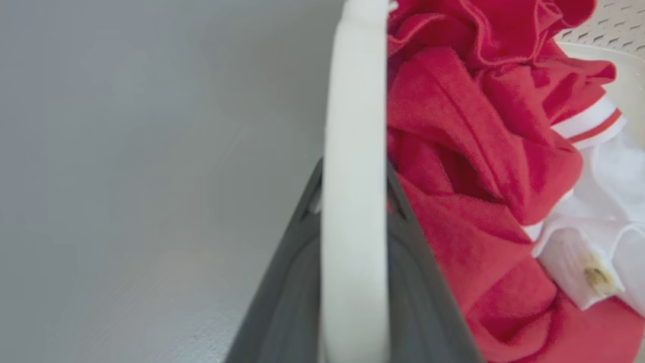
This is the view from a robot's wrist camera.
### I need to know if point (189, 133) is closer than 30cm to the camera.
Yes.

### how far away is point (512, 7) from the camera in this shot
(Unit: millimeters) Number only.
111

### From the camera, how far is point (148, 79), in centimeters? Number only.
20.8

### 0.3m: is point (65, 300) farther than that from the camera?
No.

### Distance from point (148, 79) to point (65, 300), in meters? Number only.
0.132

